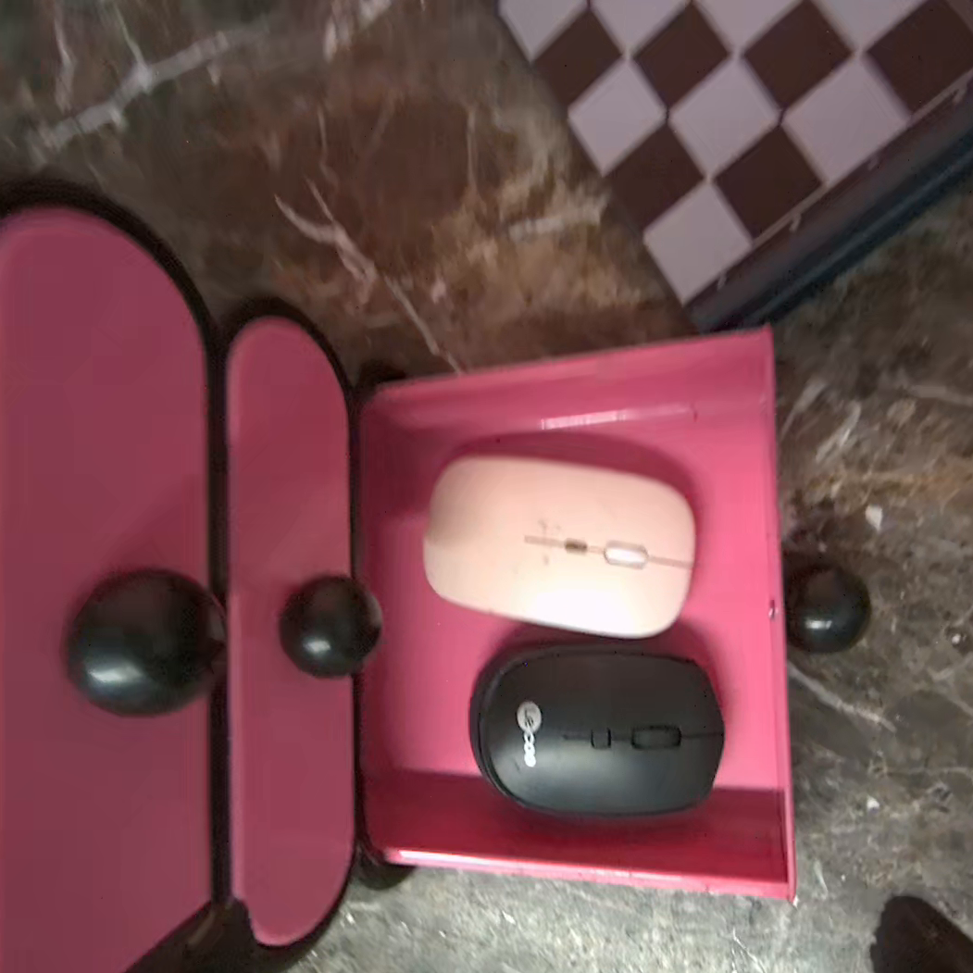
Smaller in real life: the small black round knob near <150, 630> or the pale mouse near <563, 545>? The small black round knob
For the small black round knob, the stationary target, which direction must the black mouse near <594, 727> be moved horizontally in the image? Left
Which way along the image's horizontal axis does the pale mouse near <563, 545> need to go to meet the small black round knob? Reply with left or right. Left
